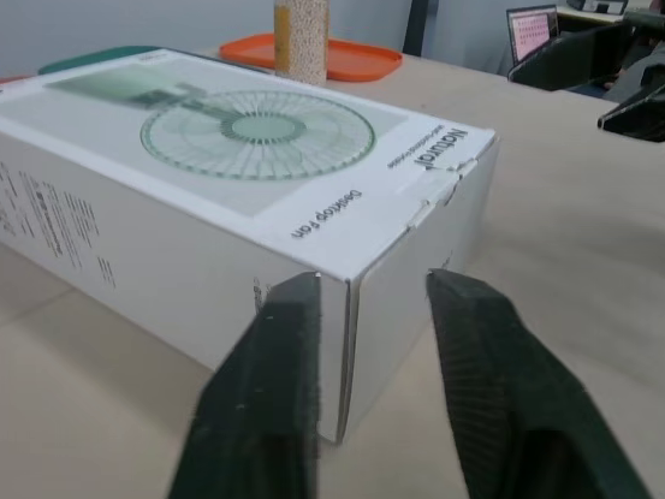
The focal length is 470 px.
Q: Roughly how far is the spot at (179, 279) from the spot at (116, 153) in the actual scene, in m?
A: roughly 0.059m
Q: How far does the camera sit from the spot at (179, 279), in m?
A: 0.188m.
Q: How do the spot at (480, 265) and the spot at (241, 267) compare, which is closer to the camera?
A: The spot at (241, 267) is closer to the camera.
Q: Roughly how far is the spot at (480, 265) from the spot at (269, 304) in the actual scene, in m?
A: Around 0.228m.
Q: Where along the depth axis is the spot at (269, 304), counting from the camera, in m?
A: Roughly 0.082m.
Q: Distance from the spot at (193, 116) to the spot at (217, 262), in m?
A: About 0.098m.
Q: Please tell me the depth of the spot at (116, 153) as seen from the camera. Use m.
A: 0.196m.
